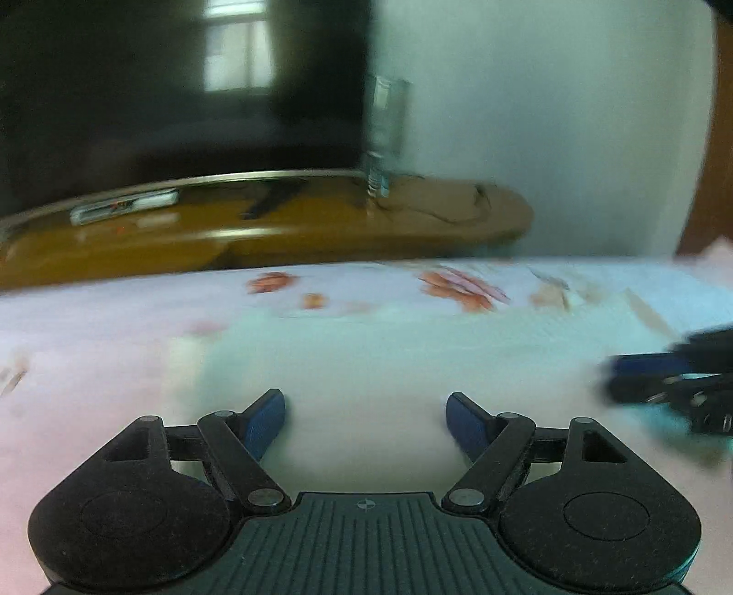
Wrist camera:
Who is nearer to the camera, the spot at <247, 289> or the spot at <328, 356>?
the spot at <328, 356>
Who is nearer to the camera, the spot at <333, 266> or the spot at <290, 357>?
the spot at <290, 357>
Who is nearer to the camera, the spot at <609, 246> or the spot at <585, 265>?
the spot at <585, 265>
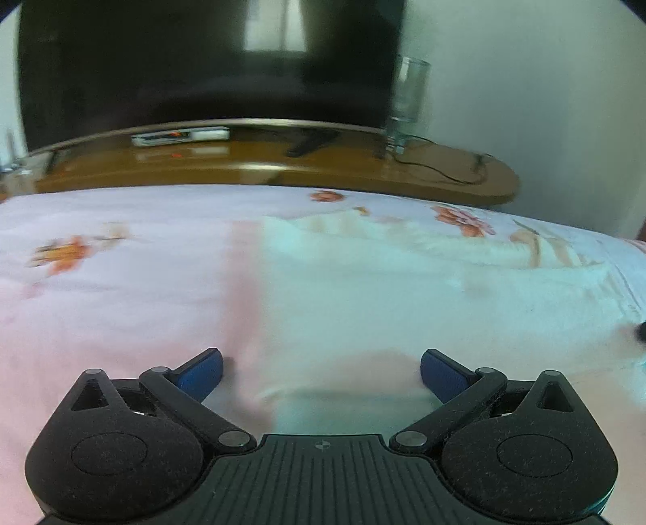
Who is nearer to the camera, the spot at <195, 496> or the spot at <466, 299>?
the spot at <195, 496>
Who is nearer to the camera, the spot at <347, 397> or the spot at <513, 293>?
the spot at <347, 397>
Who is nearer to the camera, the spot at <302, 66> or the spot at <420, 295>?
the spot at <420, 295>
